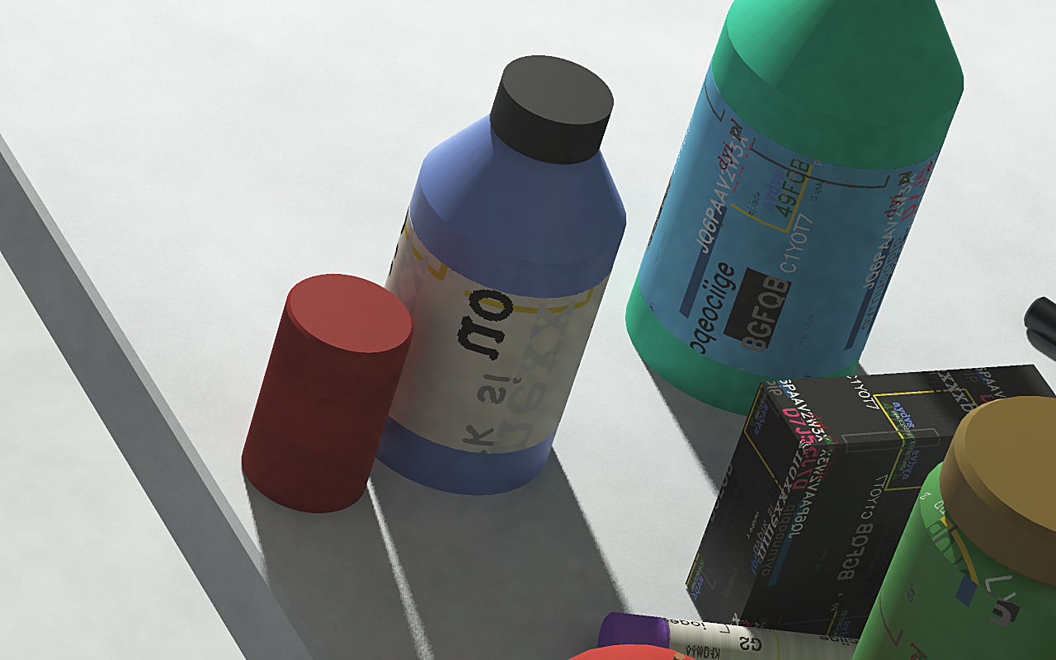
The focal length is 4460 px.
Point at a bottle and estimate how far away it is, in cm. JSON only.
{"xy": [502, 280], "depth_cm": 115.6}
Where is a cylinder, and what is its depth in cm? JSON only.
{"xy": [327, 393], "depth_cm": 115.1}
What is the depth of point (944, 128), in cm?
122.1
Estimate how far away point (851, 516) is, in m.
1.16
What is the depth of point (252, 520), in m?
1.17
